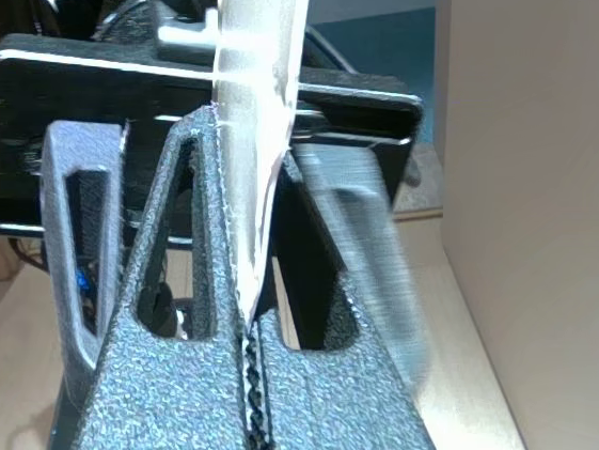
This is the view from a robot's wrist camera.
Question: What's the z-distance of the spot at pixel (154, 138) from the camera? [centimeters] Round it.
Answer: 18 cm.

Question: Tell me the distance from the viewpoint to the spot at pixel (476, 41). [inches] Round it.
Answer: 39 in.

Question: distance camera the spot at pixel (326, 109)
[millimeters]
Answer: 194 mm.

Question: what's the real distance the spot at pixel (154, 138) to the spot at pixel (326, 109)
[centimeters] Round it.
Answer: 5 cm.

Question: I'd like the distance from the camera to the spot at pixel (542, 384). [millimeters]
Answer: 985 mm.

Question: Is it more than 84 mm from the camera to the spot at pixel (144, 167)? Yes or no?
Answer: Yes.

